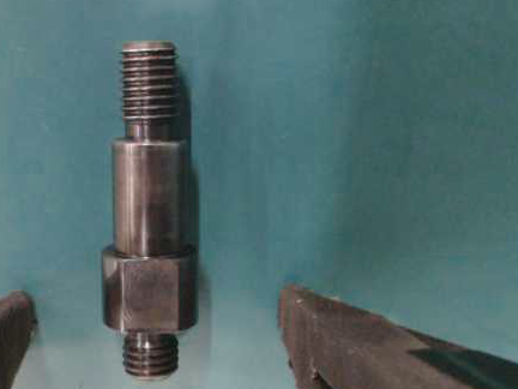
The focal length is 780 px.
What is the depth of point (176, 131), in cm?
15.6
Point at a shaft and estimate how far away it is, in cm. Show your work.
Pixel: (151, 210)
Endpoints: (150, 41), (150, 376)
Size in pixels = 376 - 41 = 335 px
Real size ≈ 6.6 cm
Distance from the camera = focal length · real size / size in pixels = 780 · 6.6 / 335 = 15.4 cm
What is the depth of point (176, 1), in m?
0.15
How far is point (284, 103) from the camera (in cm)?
15.6
